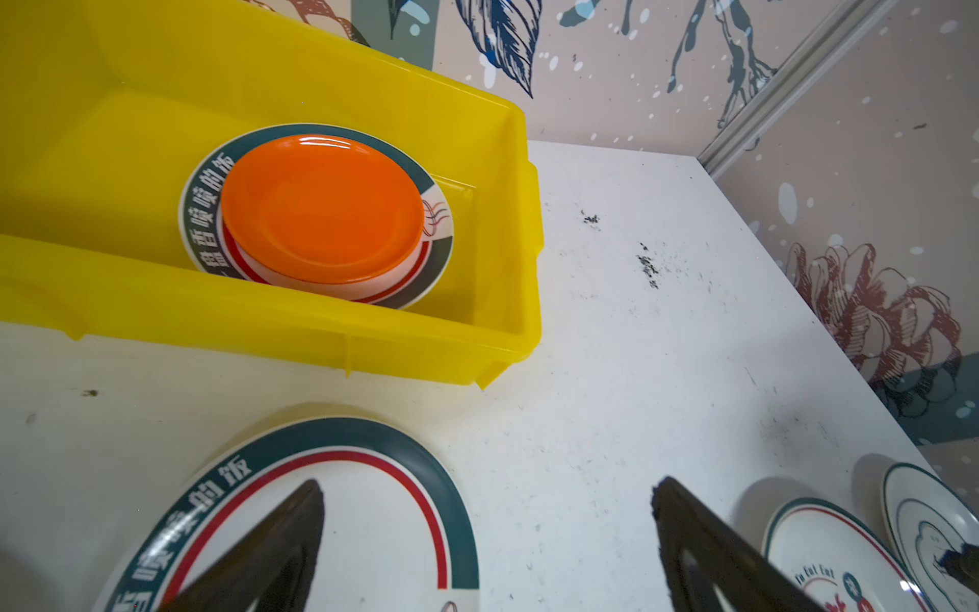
Question: Please report the distance between the fingertips and the white plate near <821, 546>. A rough figure will do.
Answer: 409 millimeters

Question: Does the end effector need a leftward or rightward shift to align with the yellow plastic bin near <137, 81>?
Answer: left

Question: Does the orange plate near <321, 205> lie on the left-hand or right-hand side of the gripper?
Answer: left

Question: How much should the hand move in the plane at right angles to the fingers to point right at the teal-and-red-rimmed plate near <215, 253>? A rough figure will do.
Answer: 185 millimeters left / 7 millimeters up

